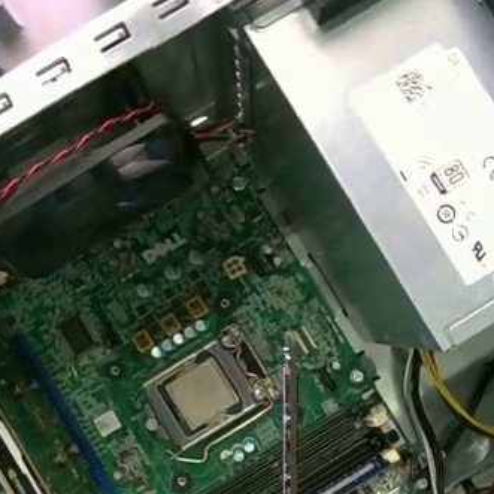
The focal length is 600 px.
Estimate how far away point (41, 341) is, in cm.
34.4
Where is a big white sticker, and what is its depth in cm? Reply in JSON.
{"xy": [441, 132], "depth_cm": 20.6}
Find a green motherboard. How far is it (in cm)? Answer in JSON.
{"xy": [126, 366], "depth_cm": 34.3}
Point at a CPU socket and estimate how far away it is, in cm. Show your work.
Location: (202, 396)
Edge pixels: (161, 423), (259, 361)
Apparent span = √((259 − 161)² + (423 − 361)²) = 116 px
Real span ≈ 6.6 cm
Depth = focal length × real span ÷ apparent span = 600 × 6.6 ÷ 116 = 34.1 cm
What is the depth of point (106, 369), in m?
0.344
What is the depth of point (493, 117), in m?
0.206
